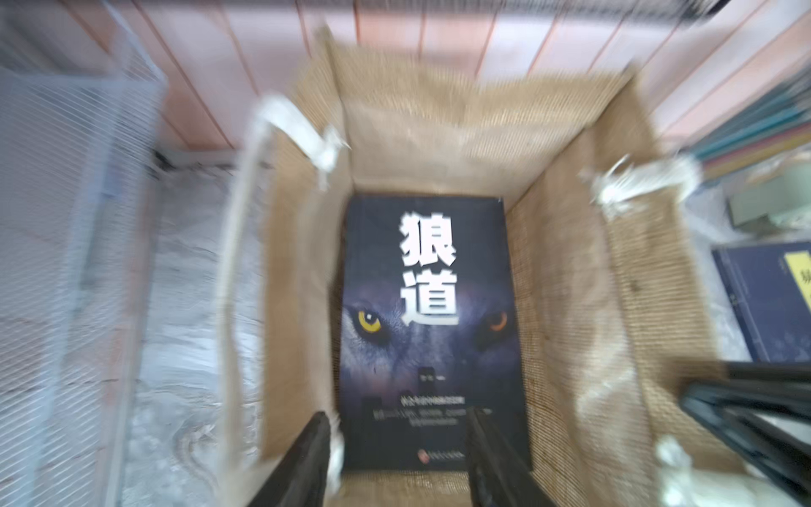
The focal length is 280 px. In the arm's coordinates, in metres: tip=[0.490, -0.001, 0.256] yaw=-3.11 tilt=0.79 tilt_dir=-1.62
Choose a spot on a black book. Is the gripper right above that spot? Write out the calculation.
Black book: at (429, 328)
Where the gripper would land: (384, 385)
Offset right in the picture ≈ 0.037 m
Offset up in the picture ≈ 0.041 m
Picture right, in the arm's axes = (cos(yaw), sin(yaw)) = (cos(-3.11), sin(-3.11)) = (-1.000, -0.032)
Picture up, in the arm's axes = (-sin(yaw), cos(yaw)) = (0.032, -1.000)
Move = offset right × picture right + offset up × picture up = 0.037 × (-1.000, -0.032) + 0.041 × (0.032, -1.000) = (-0.036, -0.042) m
Target = tip + move = (0.490, -0.001) + (-0.036, -0.042) = (0.454, -0.043) m
Length of the move = √((-0.036)² + (-0.042)²) = 0.055 m
Lined up (within 0.02 m)? 0.055 ≥ 0.02, so no
